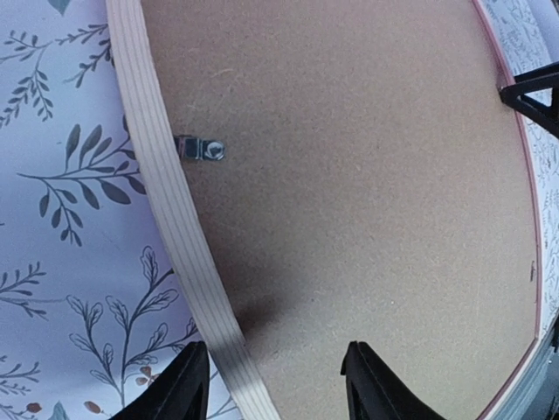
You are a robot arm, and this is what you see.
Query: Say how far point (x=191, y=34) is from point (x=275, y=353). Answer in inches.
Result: 5.7 in
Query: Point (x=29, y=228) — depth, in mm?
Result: 90 mm
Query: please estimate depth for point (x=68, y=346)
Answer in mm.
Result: 93 mm
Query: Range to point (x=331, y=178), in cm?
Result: 13.4 cm
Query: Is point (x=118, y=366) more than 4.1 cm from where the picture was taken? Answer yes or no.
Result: yes
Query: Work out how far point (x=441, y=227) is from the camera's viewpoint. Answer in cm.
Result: 16.2 cm
